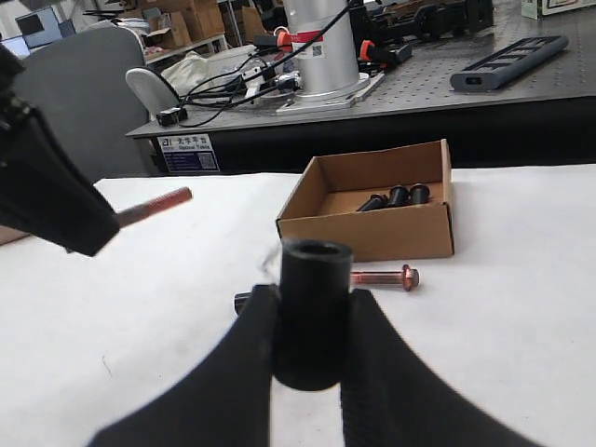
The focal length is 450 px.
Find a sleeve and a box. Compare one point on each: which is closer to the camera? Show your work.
Sleeve: pixel (314, 264), depth: about 10.7 cm
Box: pixel (372, 238), depth: about 37.7 cm
Compare the depths: 10.7 < 37.7
Closer to the camera: sleeve
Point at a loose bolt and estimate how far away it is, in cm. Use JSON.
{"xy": [384, 276], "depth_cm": 35.3}
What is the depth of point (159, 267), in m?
0.47
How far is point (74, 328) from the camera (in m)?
0.41
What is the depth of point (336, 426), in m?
0.26
